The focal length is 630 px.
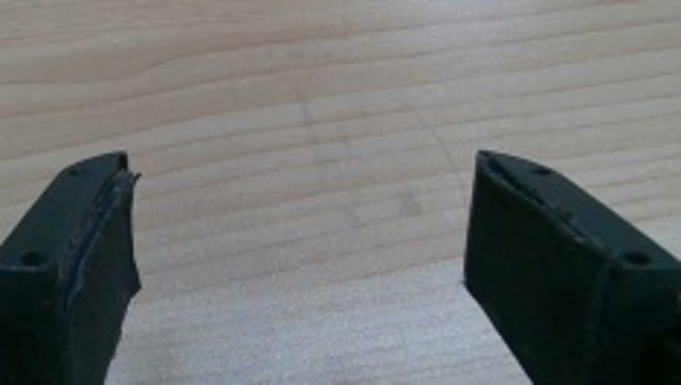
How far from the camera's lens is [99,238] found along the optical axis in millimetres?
80

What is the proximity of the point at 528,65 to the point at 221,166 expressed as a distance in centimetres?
10.1

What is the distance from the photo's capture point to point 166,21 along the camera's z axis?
0.188 metres

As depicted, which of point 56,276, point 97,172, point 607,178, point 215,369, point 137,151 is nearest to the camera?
point 56,276

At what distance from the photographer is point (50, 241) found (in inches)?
2.76

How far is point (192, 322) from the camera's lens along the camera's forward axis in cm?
14.5

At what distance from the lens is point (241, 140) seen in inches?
6.76

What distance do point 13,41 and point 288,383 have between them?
0.417 ft

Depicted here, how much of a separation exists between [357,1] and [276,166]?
70 mm

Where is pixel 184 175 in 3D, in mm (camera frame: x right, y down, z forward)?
(-42, -5, 163)

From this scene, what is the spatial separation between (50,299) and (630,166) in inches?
6.60

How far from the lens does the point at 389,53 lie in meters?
0.196

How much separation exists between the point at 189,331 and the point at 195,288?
1.1cm

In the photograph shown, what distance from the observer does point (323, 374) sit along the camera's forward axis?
0.145 metres

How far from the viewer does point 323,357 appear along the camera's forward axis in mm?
147

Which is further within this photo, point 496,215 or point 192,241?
point 192,241

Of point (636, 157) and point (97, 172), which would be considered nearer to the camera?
point (97, 172)

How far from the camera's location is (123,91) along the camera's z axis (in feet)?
0.567

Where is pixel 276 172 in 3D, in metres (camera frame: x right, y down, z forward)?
(-0.018, -0.005, 0.168)

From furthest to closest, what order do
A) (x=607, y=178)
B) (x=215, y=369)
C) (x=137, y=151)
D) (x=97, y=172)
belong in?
(x=607, y=178) > (x=137, y=151) > (x=215, y=369) > (x=97, y=172)

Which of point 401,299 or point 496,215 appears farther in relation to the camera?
point 401,299

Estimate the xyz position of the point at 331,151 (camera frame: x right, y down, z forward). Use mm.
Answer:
(-3, -11, 175)

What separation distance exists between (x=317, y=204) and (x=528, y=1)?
0.108m
